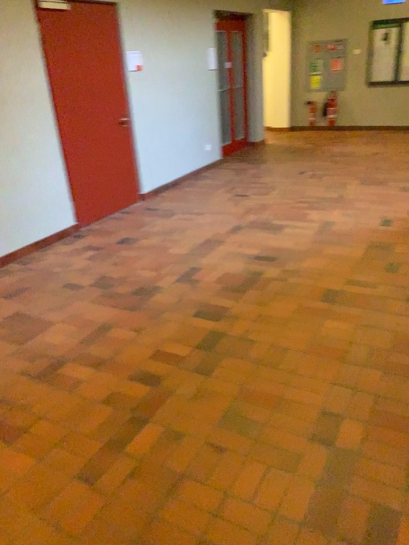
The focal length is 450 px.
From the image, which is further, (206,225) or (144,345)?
(206,225)

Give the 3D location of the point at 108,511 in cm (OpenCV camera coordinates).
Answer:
(-36, 94, 173)

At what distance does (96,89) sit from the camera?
481 centimetres

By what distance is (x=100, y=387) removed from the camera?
2.42 metres

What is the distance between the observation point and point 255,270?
11.8ft

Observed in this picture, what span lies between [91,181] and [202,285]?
2232mm

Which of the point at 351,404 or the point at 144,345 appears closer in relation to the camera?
the point at 351,404

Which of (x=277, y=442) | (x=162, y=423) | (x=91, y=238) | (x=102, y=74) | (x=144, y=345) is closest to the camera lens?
(x=277, y=442)

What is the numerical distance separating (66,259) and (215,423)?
8.11ft

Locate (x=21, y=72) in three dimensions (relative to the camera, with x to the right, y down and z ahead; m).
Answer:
(-1.61, -1.72, 4.00)

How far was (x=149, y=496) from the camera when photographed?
70.2 inches

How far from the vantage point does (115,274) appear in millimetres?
3719

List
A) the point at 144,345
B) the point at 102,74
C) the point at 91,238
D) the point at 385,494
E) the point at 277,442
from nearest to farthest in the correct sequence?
the point at 385,494
the point at 277,442
the point at 144,345
the point at 91,238
the point at 102,74

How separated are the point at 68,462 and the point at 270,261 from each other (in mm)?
2280

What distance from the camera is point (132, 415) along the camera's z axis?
2.20 metres

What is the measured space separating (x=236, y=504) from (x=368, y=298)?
5.99ft

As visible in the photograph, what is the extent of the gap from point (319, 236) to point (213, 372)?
7.11 ft

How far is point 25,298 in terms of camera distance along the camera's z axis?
345 centimetres

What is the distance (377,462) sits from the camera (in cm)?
186

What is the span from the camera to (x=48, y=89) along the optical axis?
4320 mm

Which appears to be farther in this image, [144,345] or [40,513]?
[144,345]

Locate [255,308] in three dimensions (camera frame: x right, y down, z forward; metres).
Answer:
(0.35, 0.28, 3.06)

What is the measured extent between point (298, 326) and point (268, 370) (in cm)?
49
